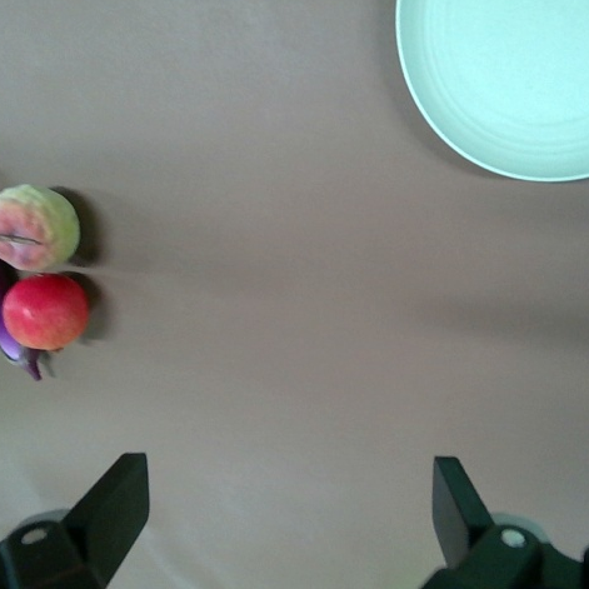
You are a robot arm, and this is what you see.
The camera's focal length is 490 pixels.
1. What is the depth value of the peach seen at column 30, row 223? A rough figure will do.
approx. 434 millimeters
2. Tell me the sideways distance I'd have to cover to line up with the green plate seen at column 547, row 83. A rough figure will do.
right by 170 millimeters
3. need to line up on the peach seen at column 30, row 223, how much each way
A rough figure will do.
left by 255 millimeters; up by 89 millimeters
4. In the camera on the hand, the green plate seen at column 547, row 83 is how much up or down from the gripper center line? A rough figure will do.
up by 186 millimeters
